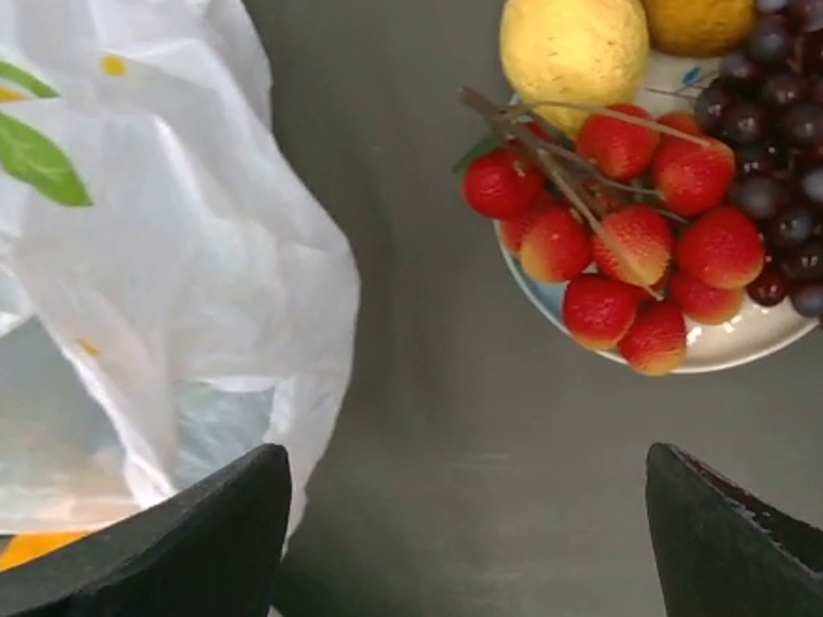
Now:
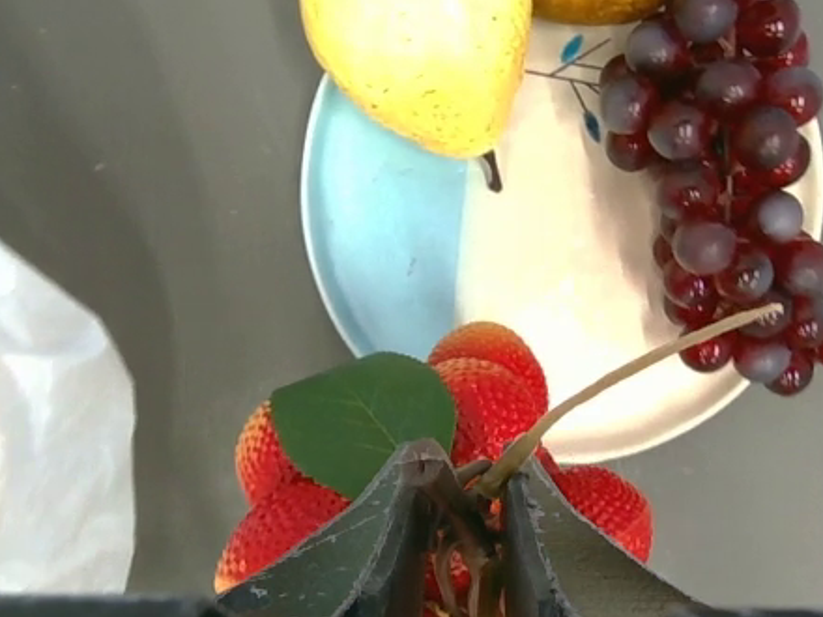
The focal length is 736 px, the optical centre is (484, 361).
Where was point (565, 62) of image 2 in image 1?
[685, 85]
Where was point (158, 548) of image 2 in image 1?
[362, 409]
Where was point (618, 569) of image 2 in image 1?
on the gripper
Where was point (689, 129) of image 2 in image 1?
[751, 121]
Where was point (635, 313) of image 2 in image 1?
hidden
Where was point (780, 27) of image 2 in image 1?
out of view
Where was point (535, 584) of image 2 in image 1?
on the gripper
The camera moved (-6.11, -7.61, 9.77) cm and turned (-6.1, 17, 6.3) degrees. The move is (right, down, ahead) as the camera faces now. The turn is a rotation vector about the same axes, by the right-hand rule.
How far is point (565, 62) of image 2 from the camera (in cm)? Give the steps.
In image 1: (685, 85)
Lens distortion: small
Corrected for the turn = (685, 85) rotated by (6.1, -17, -6.3) degrees = (430, -8)
Shift in x = 430 - 565 = -135 px
Pixels from centre = 430 - 484 = -54 px
Depth = (focal length · move right - pixels from centre · move ahead) / shift = (736 · (-6.11) - (-54) · 9.77) / (-135) = (-4496.96 - (-527.58)) / (-135) = -3969.38 / (-135) = 29.4 cm
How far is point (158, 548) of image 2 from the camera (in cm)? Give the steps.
In image 1: (362, 409)
Lens distortion: small
Corrected for the turn = (362, 409) rotated by (6.1, -17, -6.3) degrees = (122, 358)
Shift in y = 358 - 548 = -190 px
Pixels from centre = 358 - 361 = -3 px
Depth = (focal length · move down - pixels from centre · move ahead) / shift = (736 · (-7.61) - (-3) · 9.77) / (-190) = (-5600.96 - (-29.31)) / (-190) = -5571.65 / (-190) = 29.3 cm
